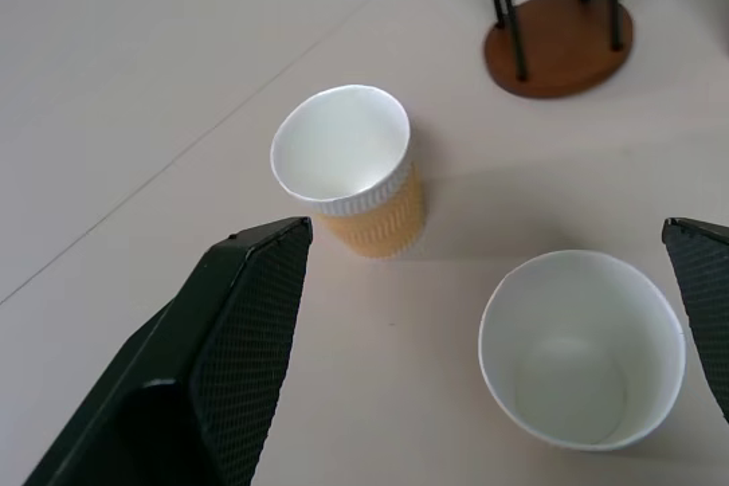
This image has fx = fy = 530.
I need the width of the cup at (341, 155).
6.8 centimetres
how long is the cup at (341, 155)
9.8 centimetres
